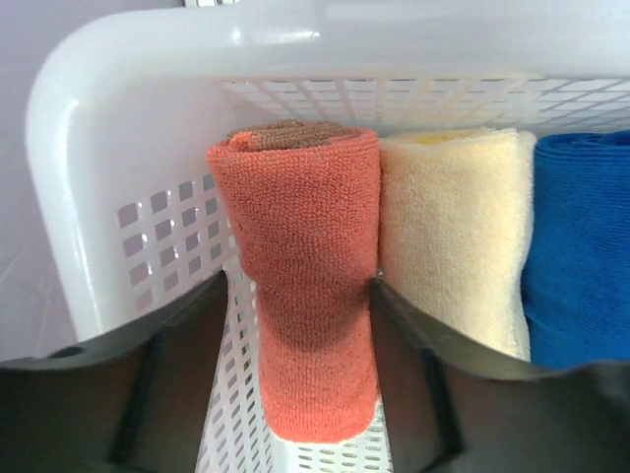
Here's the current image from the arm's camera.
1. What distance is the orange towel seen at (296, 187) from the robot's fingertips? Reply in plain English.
0.041 metres away.
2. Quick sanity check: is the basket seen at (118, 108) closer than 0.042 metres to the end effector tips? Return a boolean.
False
